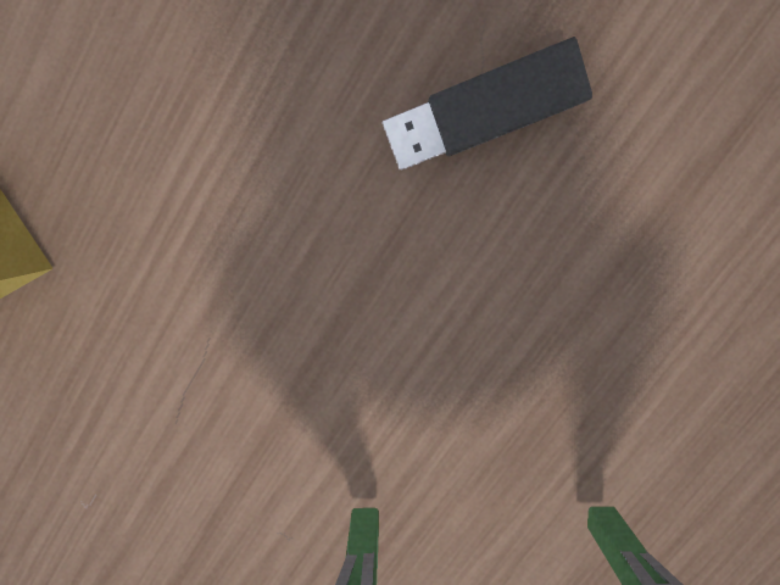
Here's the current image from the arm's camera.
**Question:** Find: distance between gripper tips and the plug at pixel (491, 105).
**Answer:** 10.7 cm.

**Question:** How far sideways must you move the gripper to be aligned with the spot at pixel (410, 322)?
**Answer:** Left: 2.0 cm.

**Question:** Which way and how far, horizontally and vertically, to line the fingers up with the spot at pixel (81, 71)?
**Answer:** Left: 10.2 cm; up: 11.7 cm.

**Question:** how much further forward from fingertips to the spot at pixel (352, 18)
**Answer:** 0.5 cm.

